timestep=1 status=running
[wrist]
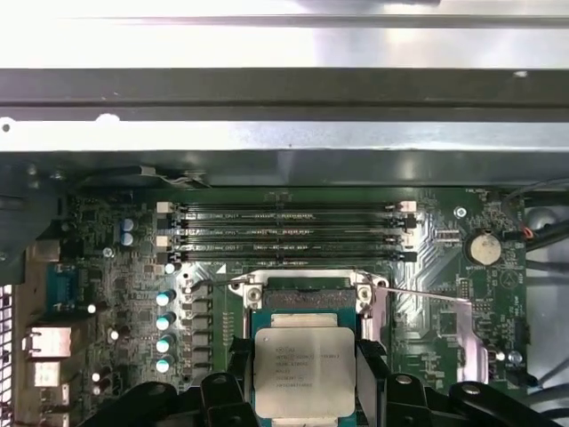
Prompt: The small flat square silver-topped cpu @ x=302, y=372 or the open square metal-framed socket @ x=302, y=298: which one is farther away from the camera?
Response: The open square metal-framed socket

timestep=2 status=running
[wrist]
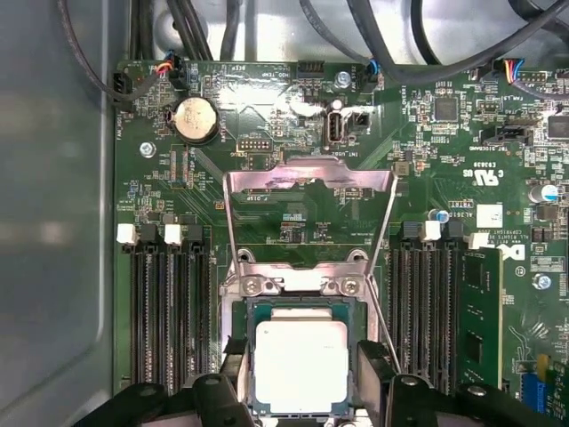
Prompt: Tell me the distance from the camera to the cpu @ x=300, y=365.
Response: 16.5cm

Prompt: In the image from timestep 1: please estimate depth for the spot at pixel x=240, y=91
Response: 7.9cm

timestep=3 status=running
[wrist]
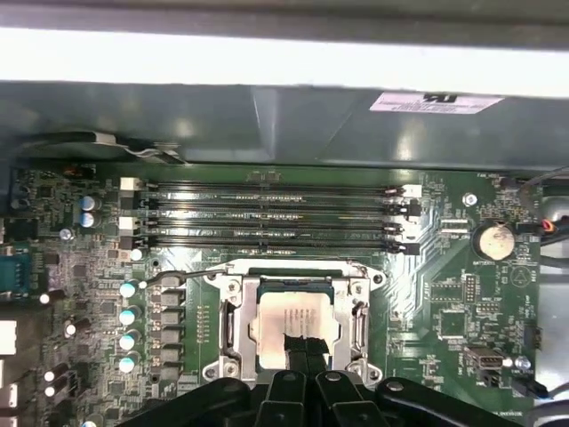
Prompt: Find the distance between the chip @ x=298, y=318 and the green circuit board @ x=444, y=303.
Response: 8.7cm

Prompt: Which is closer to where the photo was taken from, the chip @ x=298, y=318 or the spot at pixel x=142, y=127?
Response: The spot at pixel x=142, y=127

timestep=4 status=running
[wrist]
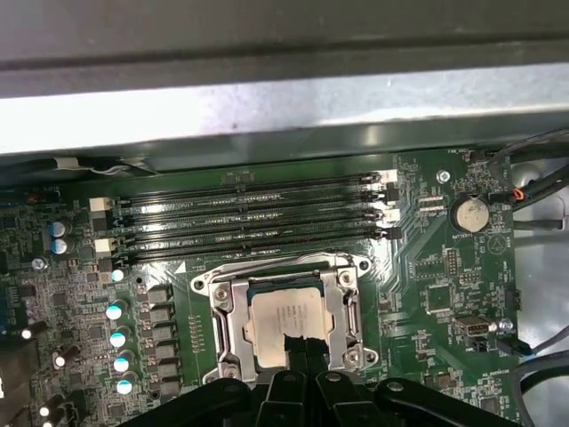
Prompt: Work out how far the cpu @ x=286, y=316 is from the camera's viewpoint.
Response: 19.6cm

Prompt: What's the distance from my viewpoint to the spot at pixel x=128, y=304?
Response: 19.5cm

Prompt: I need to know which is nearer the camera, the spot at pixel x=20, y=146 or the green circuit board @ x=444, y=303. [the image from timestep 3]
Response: The spot at pixel x=20, y=146

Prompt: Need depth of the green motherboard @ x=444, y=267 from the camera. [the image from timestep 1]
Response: 23.0cm

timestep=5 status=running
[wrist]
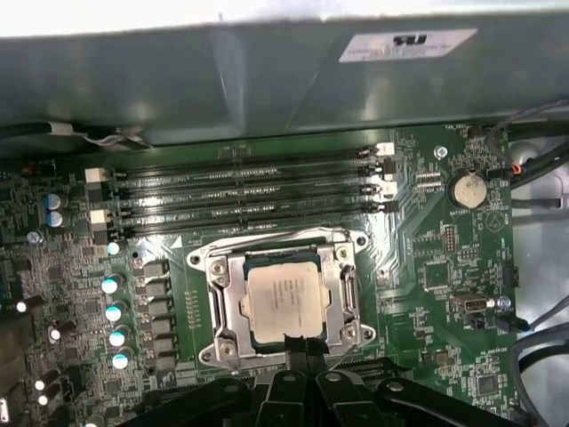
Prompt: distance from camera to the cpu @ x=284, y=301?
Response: 19.5cm

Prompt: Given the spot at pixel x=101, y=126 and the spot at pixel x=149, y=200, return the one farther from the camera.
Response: The spot at pixel x=149, y=200

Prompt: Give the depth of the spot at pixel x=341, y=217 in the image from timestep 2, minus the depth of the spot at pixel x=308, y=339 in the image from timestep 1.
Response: 2.3cm

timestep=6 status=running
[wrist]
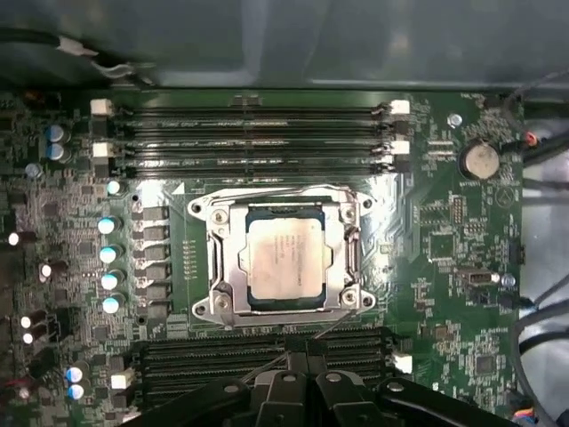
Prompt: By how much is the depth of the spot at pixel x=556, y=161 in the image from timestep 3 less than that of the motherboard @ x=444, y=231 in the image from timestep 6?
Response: 3.4cm

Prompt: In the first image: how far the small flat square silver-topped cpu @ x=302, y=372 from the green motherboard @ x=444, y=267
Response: 13.0cm

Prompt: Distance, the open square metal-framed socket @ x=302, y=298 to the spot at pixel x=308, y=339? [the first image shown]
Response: 7.3cm

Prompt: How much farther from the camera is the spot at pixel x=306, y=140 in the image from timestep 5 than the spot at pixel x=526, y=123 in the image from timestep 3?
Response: 8.9cm

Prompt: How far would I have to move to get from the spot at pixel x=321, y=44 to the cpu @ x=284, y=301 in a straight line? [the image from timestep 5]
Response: 14.3cm

